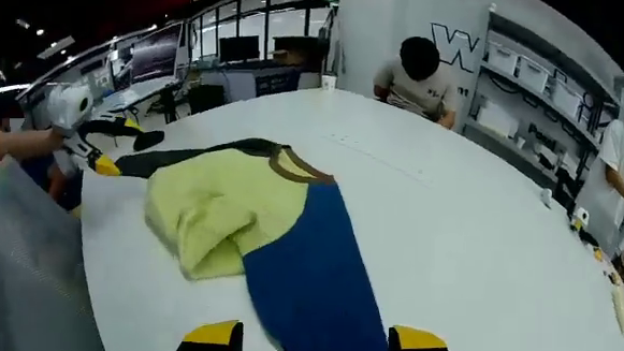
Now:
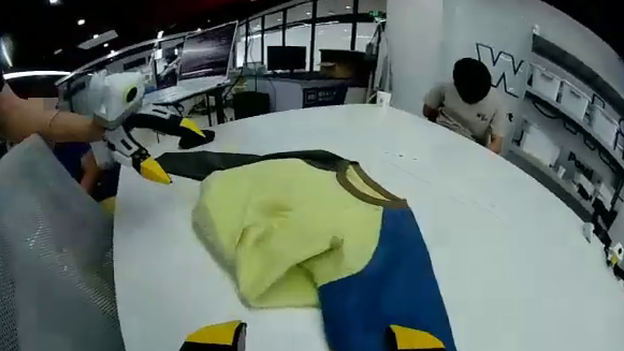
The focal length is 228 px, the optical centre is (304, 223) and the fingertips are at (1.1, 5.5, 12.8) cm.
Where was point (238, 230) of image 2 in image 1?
[177, 215]
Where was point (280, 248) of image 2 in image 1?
[212, 226]
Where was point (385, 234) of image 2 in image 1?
[308, 207]
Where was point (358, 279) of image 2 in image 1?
[278, 247]
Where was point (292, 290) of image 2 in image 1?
[222, 261]
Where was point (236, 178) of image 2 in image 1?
[179, 172]
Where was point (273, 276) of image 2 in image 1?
[205, 250]
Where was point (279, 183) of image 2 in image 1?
[217, 172]
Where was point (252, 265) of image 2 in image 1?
[188, 243]
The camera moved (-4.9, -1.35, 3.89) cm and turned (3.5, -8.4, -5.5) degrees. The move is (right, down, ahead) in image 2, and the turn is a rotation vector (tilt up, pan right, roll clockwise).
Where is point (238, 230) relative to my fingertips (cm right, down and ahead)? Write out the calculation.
In image 1: (177, 215)
Lens distortion: too large to triangulate
Depth by eye ≈ 24.1 cm
Right of the camera = (x - centre x) * depth / focal length = (238 - 304) * 24.1 / 228 = -7.0 cm
Down from the camera = (y - centre y) * depth / focal length = (230 - 223) * 24.1 / 228 = 0.7 cm
Offset = (right, down, depth) - fingertips = (-7.0, 0.7, 24.1) - (1.1, 5.5, 12.8) = (-8.1, -4.8, 11.3) cm
Is that point where the fingertips would close? no
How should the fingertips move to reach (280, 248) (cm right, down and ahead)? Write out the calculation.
In image 1: (212, 226)
Lens distortion: too large to triangulate
Depth by eye ≈ 22.7 cm
Right of the camera = (x - centre x) * depth / focal length = (280 - 304) * 22.7 / 228 = -2.4 cm
Down from the camera = (y - centre y) * depth / focal length = (248 - 223) * 22.7 / 228 = 2.5 cm
Offset = (right, down, depth) - fingertips = (-2.4, 2.5, 22.7) - (1.1, 5.5, 12.8) = (-3.5, -3.0, 9.9) cm
Is that point where the fingertips would close? no
